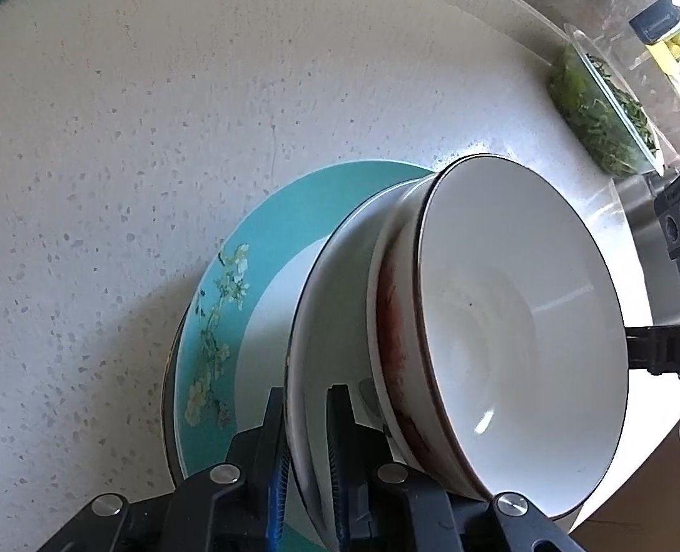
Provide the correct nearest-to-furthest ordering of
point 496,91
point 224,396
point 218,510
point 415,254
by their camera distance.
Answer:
point 218,510
point 415,254
point 224,396
point 496,91

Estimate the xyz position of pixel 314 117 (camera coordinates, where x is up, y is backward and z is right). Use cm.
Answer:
(11.5, -26.4, -1.7)

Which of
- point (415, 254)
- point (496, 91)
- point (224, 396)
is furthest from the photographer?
point (496, 91)

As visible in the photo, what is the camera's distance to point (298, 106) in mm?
261

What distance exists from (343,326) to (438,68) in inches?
14.37

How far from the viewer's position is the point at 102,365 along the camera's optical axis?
156 mm

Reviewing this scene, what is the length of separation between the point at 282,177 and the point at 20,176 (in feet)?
0.531

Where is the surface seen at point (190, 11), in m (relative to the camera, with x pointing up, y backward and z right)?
(0.228, -0.255, -0.120)

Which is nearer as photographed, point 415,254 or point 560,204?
point 415,254

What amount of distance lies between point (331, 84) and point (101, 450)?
0.965 ft

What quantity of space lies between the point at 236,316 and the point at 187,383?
0.037 meters

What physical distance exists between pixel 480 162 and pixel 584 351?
4.21 inches

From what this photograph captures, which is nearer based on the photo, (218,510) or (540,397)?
(218,510)

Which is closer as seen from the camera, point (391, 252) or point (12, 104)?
point (391, 252)

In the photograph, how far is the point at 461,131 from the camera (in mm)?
341

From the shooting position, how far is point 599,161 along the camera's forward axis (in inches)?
19.15

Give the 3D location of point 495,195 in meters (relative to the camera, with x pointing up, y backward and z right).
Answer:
(0.034, -0.148, 0.064)

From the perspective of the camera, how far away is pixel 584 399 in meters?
0.153

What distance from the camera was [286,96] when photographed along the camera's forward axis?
10.21 inches

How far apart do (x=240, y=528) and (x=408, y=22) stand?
0.489 m

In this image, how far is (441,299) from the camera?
0.159 meters

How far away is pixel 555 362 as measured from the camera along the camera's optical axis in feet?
0.539

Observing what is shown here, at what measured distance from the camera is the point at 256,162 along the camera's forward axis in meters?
0.230
